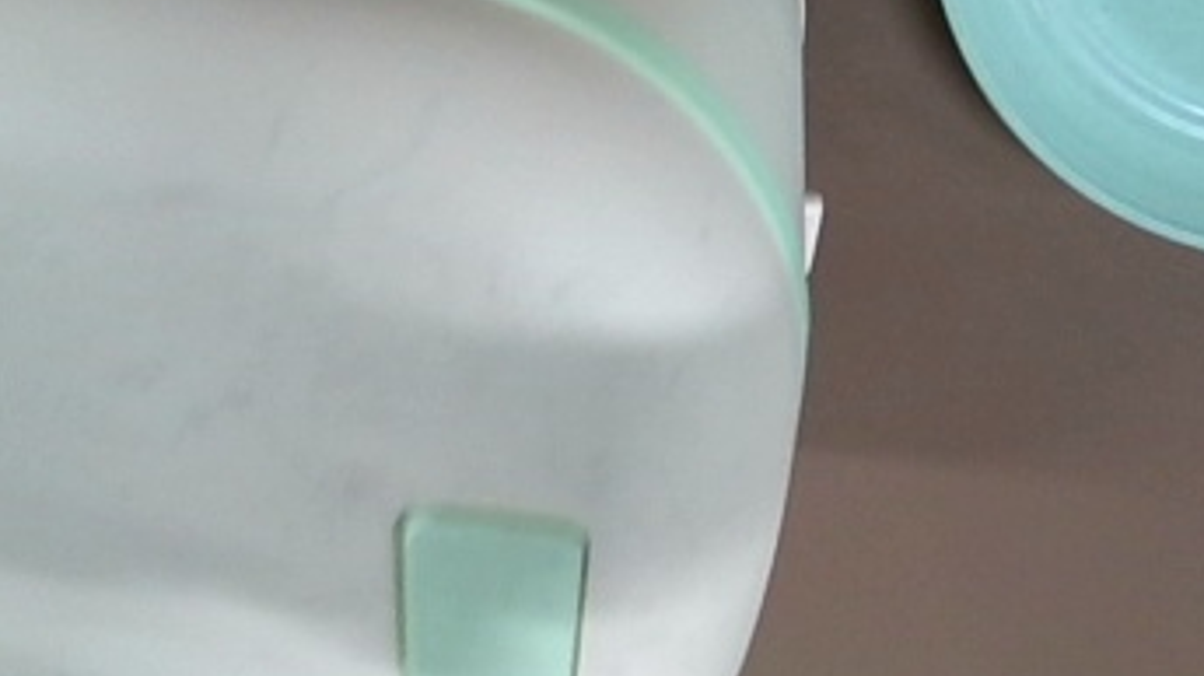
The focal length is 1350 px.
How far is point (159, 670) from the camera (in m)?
0.209
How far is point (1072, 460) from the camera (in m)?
0.396
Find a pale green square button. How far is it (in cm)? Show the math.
Pixel: (495, 614)
Edges: (397, 609), (578, 628)
Apparent span = sqrt((578 - 397)**2 + (628 - 609)**2) = 182 px
Actual span ~ 2.6 cm
Distance from the camera = focal length * actual span / apparent span = 1350 * 2.6 / 182 = 19.3 cm
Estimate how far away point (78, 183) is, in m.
0.159
